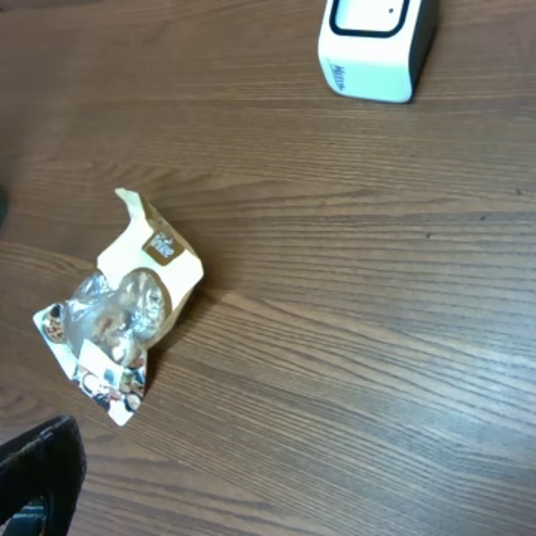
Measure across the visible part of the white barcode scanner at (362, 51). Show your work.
Real size: about 10.1 cm
Edges: (319, 51), (428, 51)
Size in pixels = 428 - 319 = 109 px
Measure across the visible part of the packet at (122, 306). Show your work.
Real size: about 18.0 cm
Edges: (73, 382), (172, 230)
Size in pixels = sqrt((172 - 73)^2 + (382 - 230)^2) = 181 px
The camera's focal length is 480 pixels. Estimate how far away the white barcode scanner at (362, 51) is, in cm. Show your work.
Depth = focal length * real size / size in pixels = 480 * 10.1 / 109 = 44.5 cm
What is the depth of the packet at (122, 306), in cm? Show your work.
Depth = focal length * real size / size in pixels = 480 * 18.0 / 181 = 47.7 cm
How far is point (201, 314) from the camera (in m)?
0.476
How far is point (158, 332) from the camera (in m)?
0.449
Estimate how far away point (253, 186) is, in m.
0.497
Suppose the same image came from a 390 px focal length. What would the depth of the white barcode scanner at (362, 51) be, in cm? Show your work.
Depth = focal length * real size / size in pixels = 390 * 10.1 / 109 = 36.1 cm
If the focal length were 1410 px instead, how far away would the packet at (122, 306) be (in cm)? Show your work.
Depth = focal length * real size / size in pixels = 1410 * 18.0 / 181 = 140.2 cm
